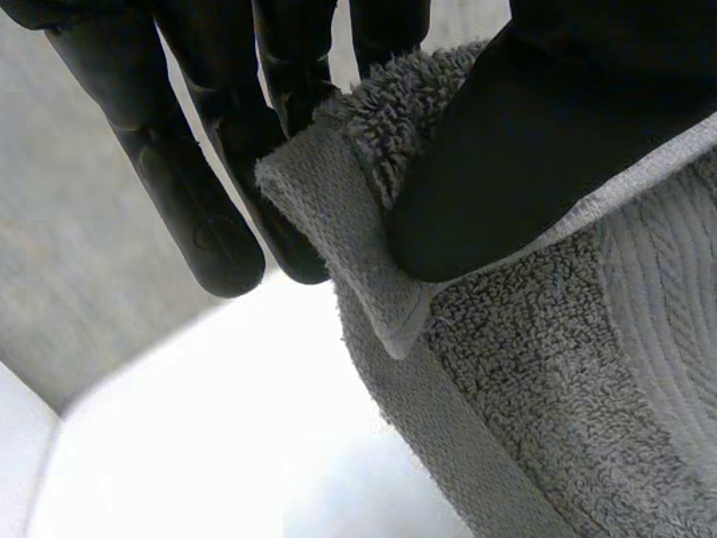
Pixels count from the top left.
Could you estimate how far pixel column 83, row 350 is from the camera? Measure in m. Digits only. 0.635
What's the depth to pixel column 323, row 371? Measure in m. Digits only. 0.444
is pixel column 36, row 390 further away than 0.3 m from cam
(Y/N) Y
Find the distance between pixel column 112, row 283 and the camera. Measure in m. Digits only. 0.626
